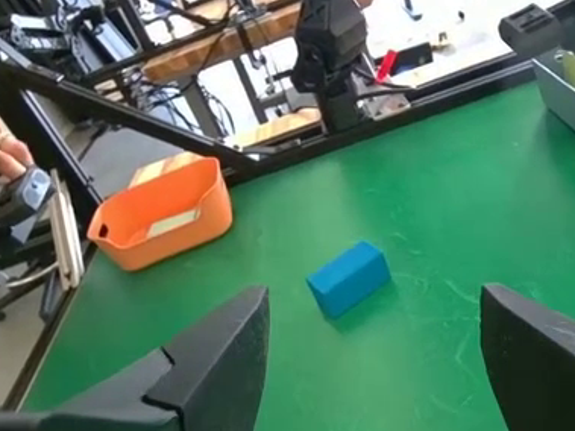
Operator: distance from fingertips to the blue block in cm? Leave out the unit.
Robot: 27.9
